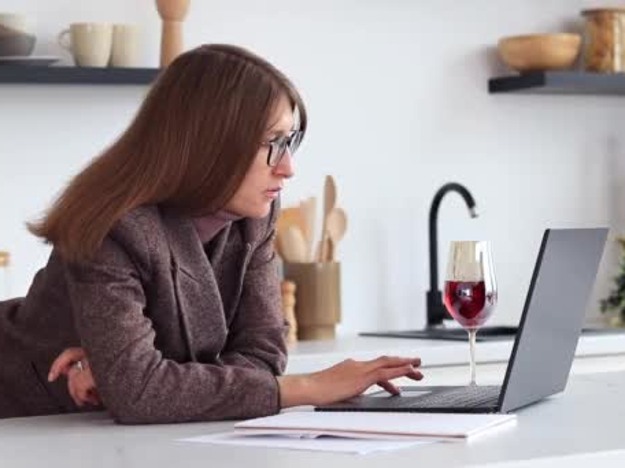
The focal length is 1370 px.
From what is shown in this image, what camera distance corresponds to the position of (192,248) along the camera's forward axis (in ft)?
6.57

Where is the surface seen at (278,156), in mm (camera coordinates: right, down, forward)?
(-49, -113, 1997)

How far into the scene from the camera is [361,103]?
12.9 feet

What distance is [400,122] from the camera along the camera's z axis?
4.00 meters

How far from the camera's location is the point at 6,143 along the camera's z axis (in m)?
3.50

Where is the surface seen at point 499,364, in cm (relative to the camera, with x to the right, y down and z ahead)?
(47, 33, 346)

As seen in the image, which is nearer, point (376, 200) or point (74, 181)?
point (74, 181)

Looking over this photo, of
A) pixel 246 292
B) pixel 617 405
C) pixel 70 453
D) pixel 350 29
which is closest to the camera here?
pixel 70 453

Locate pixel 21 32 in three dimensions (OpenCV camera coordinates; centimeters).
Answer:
(-71, -49, 335)

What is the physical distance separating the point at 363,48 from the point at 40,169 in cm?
101

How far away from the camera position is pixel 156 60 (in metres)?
3.68

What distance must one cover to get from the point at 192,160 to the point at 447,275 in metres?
0.40

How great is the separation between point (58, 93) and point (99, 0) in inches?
10.7

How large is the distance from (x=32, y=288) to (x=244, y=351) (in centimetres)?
34

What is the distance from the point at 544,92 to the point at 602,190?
0.38m

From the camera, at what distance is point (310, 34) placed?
12.7 feet

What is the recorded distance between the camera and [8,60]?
3345 millimetres

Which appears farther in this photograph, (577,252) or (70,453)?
(577,252)

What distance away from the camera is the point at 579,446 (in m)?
1.43

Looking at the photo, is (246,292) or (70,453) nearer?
(70,453)

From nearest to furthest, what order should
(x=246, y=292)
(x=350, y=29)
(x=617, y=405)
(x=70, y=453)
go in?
(x=70, y=453) → (x=617, y=405) → (x=246, y=292) → (x=350, y=29)

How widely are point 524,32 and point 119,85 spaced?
51.6 inches

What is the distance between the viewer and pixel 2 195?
3505 mm
